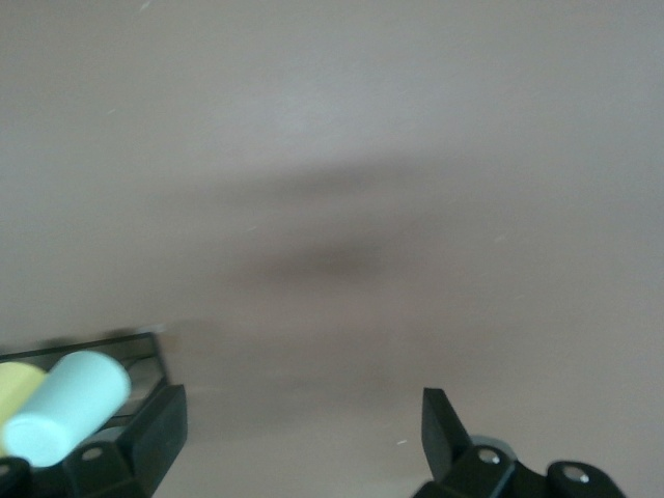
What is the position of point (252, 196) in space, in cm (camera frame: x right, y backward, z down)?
(-9.2, -44.9, -6.0)

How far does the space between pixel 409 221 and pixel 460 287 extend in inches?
4.10

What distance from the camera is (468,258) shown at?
1.549 ft

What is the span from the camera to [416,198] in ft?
1.48

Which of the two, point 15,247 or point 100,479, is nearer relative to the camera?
point 100,479

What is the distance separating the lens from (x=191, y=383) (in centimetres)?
51.0

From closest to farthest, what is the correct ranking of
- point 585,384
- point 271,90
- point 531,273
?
point 271,90
point 531,273
point 585,384

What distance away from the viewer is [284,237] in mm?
461

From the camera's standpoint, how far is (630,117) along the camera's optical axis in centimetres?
43.3

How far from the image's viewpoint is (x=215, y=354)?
1.639 feet

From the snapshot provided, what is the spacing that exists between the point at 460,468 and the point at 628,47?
49.5 centimetres

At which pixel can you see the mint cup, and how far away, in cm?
(68, 404), 35.7 cm

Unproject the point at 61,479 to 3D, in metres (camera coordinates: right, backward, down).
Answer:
(-0.069, -0.100, 0.058)

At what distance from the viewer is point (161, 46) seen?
0.41 m

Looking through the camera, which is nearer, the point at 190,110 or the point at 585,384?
the point at 190,110

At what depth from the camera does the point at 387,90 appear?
1.383 feet

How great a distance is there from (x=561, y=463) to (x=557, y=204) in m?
0.42

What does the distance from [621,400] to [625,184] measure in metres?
0.29
